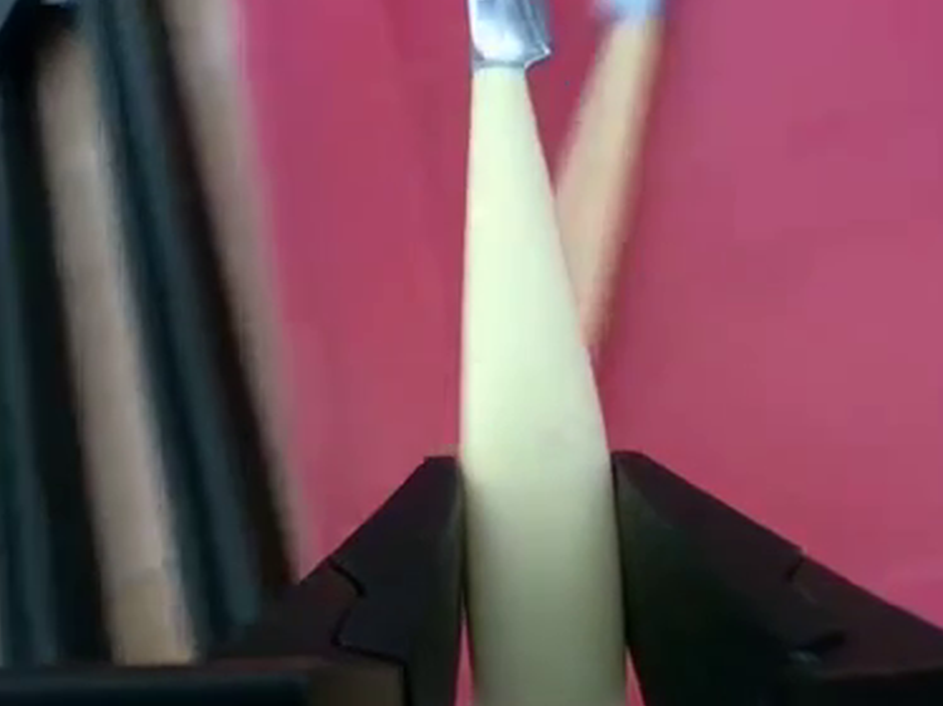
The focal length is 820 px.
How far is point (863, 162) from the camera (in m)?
0.170
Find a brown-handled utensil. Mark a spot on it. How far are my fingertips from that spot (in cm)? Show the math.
Where the fingertips would meet: pixel (526, 484), depth ≈ 11.0 cm
Brown-handled utensil: pixel (608, 119), depth ≈ 19.0 cm
Ahead = object depth − fingertip depth = 19.0 − 11.0 = 8.0 cm
Right of the fingertips ≈ 2.7 cm
Down from the fingertips ≈ -7.1 cm
Distance = √(ahead² + right² + down²) = √(8.0² + 2.7² + (-7.1)²) = 11.0 cm
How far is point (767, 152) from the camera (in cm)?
17.8
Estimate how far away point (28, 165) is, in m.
0.259
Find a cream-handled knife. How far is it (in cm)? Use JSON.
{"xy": [525, 359], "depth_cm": 10.4}
